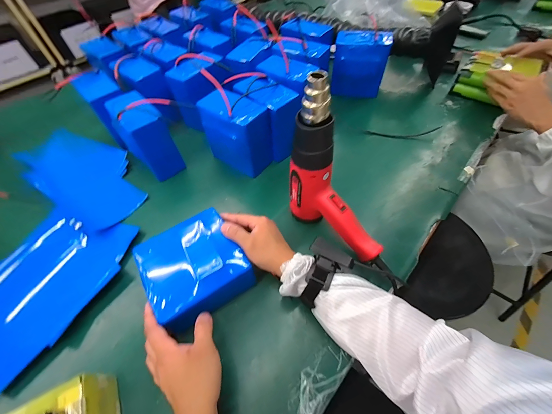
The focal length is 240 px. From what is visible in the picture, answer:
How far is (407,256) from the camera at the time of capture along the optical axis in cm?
43.8

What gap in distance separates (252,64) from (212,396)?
0.683 m

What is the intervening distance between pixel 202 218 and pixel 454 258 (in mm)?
567

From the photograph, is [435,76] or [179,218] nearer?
[179,218]

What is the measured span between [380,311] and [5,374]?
53.2 cm

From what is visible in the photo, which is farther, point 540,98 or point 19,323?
point 540,98

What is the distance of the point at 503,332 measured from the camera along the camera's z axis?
100.0 centimetres

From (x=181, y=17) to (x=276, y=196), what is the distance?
700mm

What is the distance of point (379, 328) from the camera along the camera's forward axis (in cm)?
31.0

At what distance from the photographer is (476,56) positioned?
0.691m

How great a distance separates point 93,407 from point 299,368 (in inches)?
10.05

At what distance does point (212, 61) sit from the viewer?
1.955 ft

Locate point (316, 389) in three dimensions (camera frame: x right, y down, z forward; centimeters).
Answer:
(5.5, 24.8, 33.2)

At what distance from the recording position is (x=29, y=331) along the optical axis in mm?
374

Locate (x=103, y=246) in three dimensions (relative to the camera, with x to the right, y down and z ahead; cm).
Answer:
(-33.3, 7.7, 47.2)

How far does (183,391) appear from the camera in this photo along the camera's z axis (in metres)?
0.273

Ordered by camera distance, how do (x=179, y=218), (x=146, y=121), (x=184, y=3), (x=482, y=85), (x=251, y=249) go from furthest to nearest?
1. (x=184, y=3)
2. (x=482, y=85)
3. (x=179, y=218)
4. (x=146, y=121)
5. (x=251, y=249)

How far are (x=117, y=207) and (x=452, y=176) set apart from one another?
0.737 m

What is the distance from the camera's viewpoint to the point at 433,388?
10.41 inches

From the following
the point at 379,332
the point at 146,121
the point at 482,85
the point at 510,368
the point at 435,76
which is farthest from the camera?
the point at 435,76

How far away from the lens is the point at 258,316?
39.9cm

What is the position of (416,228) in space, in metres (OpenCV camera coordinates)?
(0.268, 0.042, 0.466)

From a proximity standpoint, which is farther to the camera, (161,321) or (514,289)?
(514,289)
